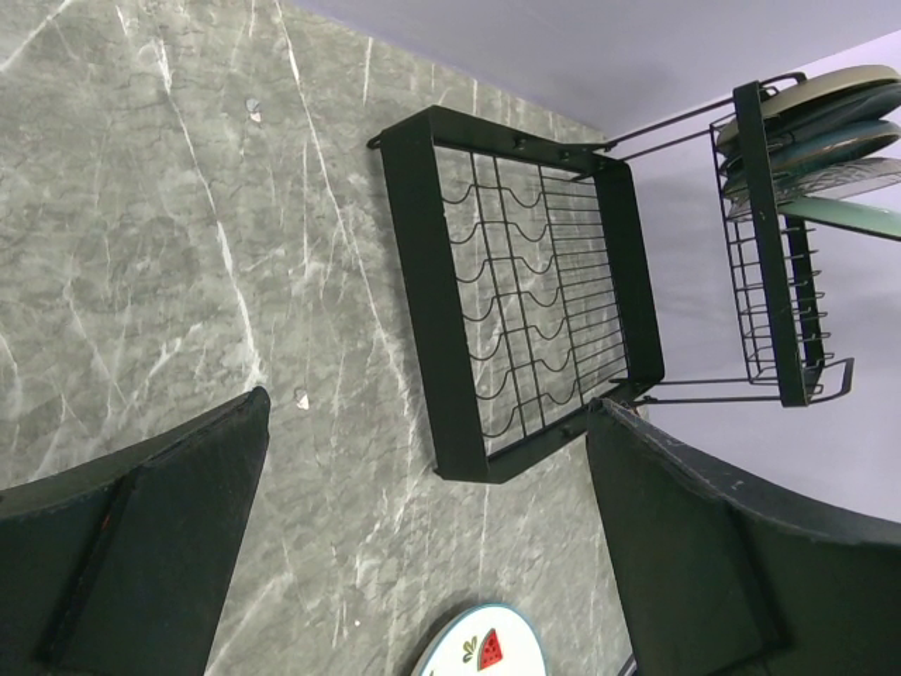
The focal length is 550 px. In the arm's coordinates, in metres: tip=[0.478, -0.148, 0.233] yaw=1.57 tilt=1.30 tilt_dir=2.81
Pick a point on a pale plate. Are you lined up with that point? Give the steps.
Pale plate: pixel (461, 640)
Where the gripper would land if it went straight down: (126, 444)
Offset right in the picture ~ 0.273 m
Offset up in the picture ~ -0.138 m
Picture right, in the arm's axes = (cos(yaw), sin(yaw)) = (cos(1.57), sin(1.57)) = (0.001, 1.000)
Picture up, in the arm's axes = (-sin(yaw), cos(yaw)) = (-1.000, 0.001)
Move = offset right * picture right + offset up * picture up = 0.273 * (0.001, 1.000) + (-0.138) * (-1.000, 0.001) = (0.138, 0.273) m
Goal = tip + move = (0.478, -0.148) + (0.138, 0.273) = (0.616, 0.125) m
Length of the move = sqrt(0.138**2 + 0.273**2) = 0.306 m
Lined up (within 0.02 m)? 0.306 >= 0.02, so no
